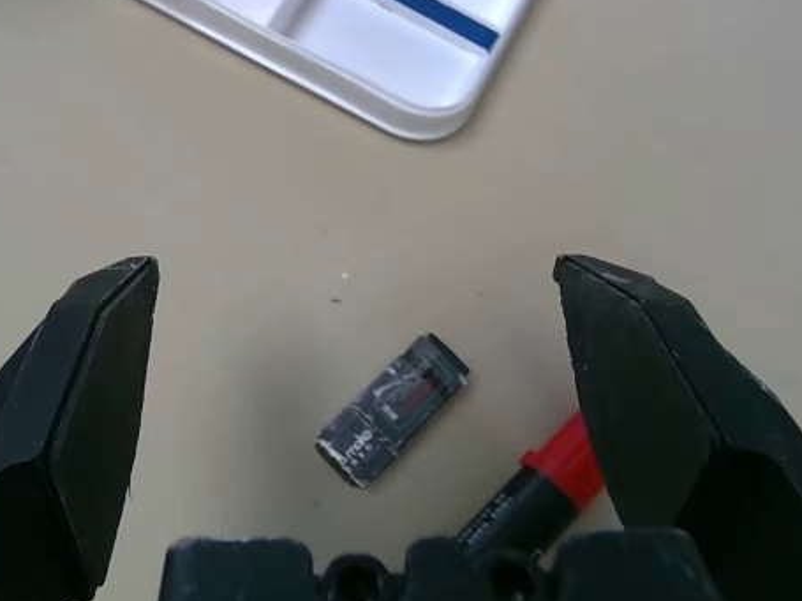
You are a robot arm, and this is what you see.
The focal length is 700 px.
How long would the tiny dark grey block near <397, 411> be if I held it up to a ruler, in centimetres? My estimate is 4.5 centimetres.
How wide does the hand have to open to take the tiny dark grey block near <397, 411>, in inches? Best guess: 0.7 inches.
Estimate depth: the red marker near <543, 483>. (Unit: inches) Its depth is about 7.0 inches.
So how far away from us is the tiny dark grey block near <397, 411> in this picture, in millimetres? The tiny dark grey block near <397, 411> sits about 185 millimetres away.
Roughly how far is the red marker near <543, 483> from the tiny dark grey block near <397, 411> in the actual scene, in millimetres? Roughly 41 millimetres in a straight line.
